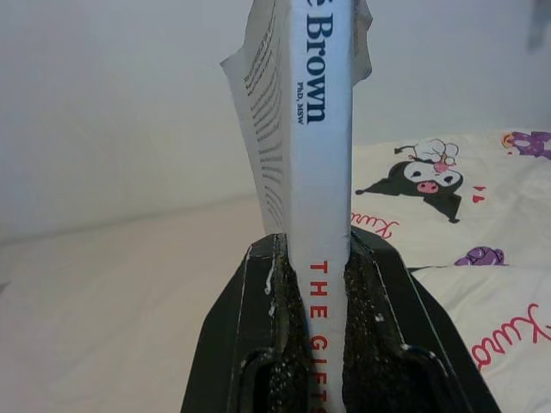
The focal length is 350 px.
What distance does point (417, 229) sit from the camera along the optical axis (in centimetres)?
64.7

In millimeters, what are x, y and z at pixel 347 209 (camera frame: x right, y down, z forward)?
(15, 0, 74)

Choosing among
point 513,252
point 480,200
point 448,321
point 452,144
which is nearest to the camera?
point 448,321

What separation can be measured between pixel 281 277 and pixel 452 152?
841mm

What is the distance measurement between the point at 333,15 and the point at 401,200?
69.9 centimetres

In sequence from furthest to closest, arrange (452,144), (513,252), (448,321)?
(452,144), (513,252), (448,321)

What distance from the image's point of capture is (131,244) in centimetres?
89.4

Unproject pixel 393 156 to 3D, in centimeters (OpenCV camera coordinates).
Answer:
(27.8, -12.5, 83.3)

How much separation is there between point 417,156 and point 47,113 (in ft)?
2.932

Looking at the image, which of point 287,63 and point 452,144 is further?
point 452,144

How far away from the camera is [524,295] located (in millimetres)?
425

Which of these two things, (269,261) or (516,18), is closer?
(269,261)

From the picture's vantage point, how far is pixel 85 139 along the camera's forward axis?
87.5 centimetres

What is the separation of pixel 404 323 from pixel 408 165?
802 mm

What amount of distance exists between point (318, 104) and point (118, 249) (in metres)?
0.928

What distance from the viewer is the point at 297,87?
0.233ft

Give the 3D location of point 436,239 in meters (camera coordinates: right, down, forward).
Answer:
(0.280, 0.054, 0.613)

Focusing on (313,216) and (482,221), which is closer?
(313,216)

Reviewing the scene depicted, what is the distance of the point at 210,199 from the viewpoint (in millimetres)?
962

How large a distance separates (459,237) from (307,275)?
0.612 meters

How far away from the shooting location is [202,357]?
0.198 feet

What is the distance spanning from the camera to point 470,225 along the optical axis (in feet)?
2.035

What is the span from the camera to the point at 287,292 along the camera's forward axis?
0.069 metres
